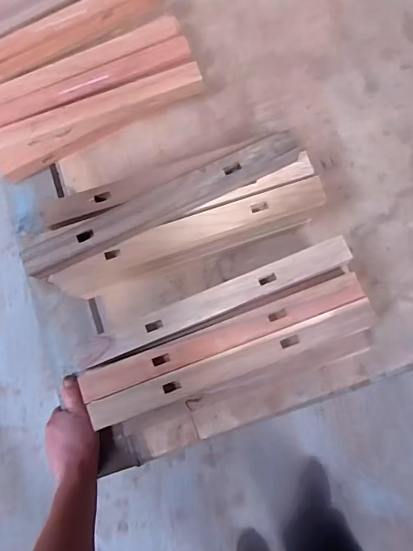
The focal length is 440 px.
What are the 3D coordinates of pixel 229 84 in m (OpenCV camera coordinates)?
(0.035, -0.286, 0.660)

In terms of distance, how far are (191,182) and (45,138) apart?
27.6cm

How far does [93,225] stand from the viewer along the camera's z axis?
0.484 metres

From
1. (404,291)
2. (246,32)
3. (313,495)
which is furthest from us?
(313,495)

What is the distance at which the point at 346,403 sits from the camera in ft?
4.066

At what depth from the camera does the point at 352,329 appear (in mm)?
481

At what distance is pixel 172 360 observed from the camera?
0.483 meters

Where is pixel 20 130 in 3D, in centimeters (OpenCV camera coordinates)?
(-26.1, -20.3, 62.0)

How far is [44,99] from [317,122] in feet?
1.284

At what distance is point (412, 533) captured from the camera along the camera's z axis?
3.816 ft

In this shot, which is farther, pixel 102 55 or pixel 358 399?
pixel 358 399

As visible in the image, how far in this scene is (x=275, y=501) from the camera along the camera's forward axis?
1.209 m

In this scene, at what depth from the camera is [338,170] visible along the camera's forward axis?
62.9cm

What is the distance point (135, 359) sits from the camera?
1.588 ft

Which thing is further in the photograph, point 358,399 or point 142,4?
point 358,399

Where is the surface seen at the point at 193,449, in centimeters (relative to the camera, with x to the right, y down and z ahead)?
(-3.6, 48.1, 122.1)

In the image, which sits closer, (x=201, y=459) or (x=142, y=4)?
(x=142, y=4)

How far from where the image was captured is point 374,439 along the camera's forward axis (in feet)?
4.003

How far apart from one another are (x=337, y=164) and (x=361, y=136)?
52 mm

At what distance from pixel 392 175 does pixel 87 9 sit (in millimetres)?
480

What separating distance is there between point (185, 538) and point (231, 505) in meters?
0.155

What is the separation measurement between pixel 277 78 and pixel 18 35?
36.6 cm

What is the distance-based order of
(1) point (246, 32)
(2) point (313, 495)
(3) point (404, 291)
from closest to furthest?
(3) point (404, 291) < (1) point (246, 32) < (2) point (313, 495)
